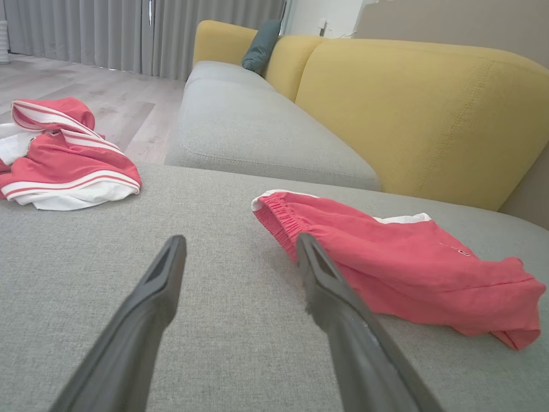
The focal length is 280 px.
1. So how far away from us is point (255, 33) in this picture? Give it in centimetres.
257.5 centimetres
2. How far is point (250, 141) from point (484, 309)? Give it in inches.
22.6 inches
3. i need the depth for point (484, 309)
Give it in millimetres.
242 millimetres
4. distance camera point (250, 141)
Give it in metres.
0.705 metres
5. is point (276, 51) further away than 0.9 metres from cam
Yep
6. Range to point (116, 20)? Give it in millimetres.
2973 millimetres
